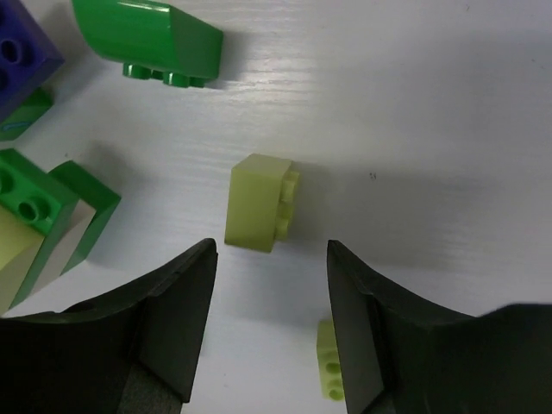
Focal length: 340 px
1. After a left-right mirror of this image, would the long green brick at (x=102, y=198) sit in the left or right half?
right
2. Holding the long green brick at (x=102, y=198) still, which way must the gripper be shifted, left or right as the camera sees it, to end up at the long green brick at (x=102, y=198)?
left
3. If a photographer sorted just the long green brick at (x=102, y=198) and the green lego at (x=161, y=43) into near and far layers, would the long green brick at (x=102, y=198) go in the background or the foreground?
the background
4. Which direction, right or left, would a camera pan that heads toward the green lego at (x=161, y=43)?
left
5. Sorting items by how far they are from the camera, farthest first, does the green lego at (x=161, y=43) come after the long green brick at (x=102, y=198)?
yes
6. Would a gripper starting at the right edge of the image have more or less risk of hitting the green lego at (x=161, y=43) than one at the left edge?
less
